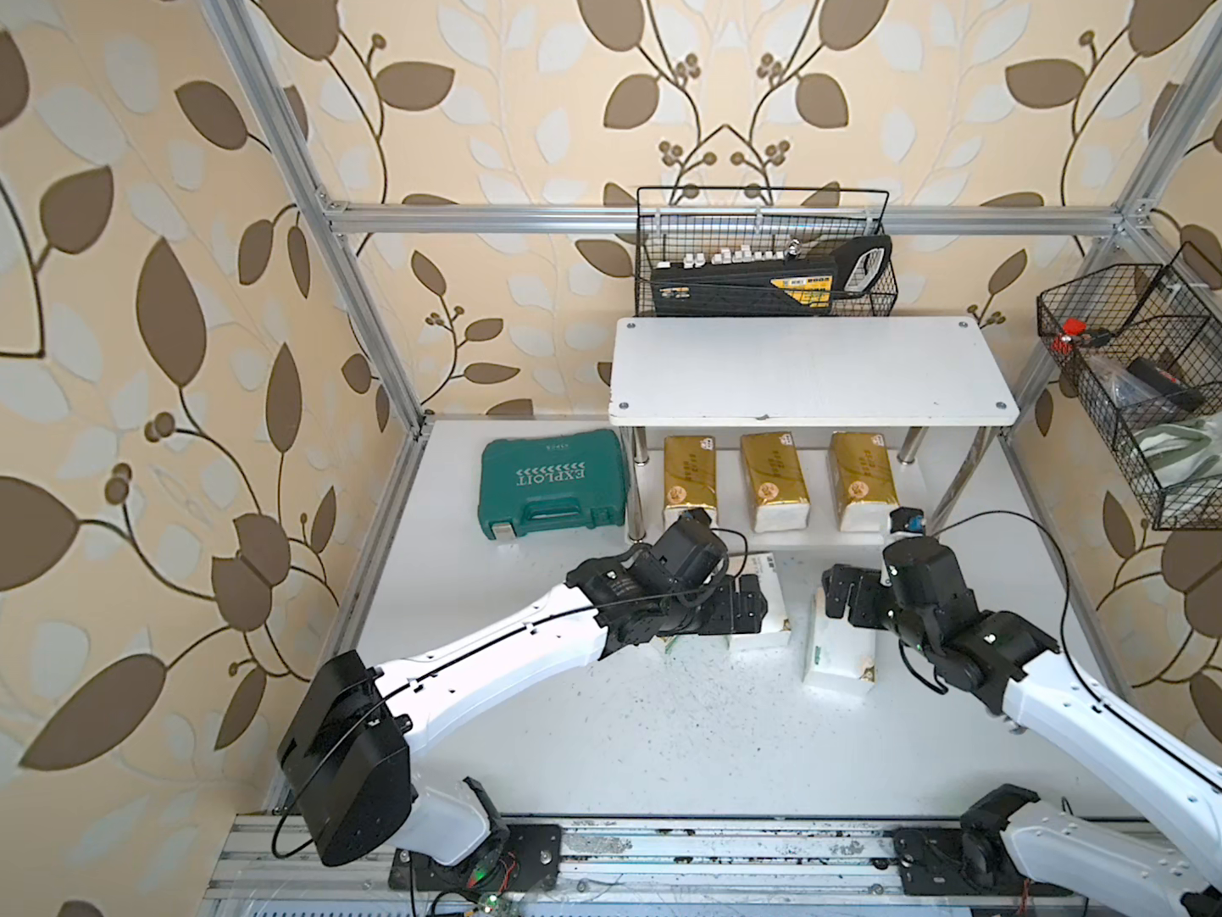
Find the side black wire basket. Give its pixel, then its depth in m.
(1112, 337), 0.904 m
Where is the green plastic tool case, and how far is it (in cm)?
(532, 484), 106.6 cm
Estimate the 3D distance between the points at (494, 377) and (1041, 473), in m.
1.07
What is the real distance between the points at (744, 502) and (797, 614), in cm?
19.5
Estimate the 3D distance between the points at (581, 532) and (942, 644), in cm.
62.4
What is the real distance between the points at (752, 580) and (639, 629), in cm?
19.0
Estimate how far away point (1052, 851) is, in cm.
58.6
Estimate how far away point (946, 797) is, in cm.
80.6
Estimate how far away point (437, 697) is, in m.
0.45
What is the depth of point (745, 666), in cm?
91.6
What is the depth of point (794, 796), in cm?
80.4
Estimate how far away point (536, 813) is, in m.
0.80
